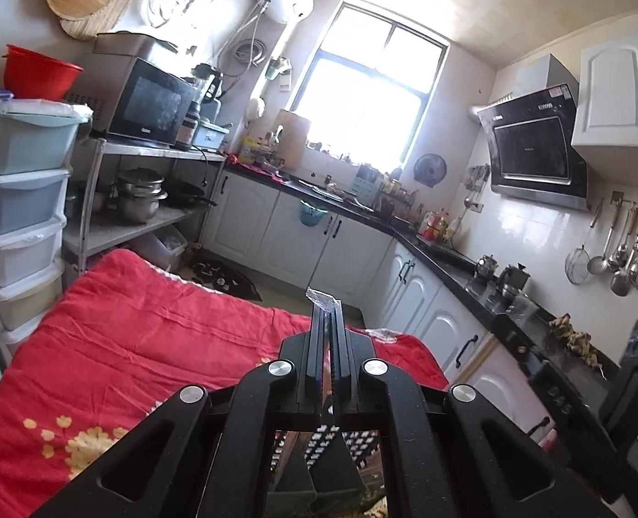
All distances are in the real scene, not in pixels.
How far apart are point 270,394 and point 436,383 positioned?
609 millimetres

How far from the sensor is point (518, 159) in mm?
1272

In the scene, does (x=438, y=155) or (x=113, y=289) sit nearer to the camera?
(x=113, y=289)

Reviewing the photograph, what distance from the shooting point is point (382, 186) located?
2255 millimetres

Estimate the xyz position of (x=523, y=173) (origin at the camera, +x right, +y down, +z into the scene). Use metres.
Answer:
(1.188, -0.481, 1.262)

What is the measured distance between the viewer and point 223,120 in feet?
6.06

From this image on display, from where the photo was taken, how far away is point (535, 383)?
0.384ft

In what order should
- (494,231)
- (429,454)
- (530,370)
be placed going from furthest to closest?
(494,231) → (530,370) → (429,454)

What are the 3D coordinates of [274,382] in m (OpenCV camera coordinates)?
(-0.012, 0.034, 0.073)

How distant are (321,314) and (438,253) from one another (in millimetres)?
1439

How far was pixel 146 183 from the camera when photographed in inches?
38.83

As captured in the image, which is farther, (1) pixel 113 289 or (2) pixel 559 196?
(2) pixel 559 196

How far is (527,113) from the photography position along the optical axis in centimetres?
103.0

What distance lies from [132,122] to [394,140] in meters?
2.12

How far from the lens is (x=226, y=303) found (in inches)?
22.23

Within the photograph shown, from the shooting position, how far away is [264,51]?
168.6 cm

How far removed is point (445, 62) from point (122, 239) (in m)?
2.86

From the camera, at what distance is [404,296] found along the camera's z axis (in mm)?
1411

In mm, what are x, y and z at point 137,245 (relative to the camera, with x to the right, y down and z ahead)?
(-892, -55, 1179)

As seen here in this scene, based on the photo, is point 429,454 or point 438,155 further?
point 438,155

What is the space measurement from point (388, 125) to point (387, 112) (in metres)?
0.13

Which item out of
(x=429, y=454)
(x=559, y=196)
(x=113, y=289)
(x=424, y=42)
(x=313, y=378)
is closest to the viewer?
(x=429, y=454)
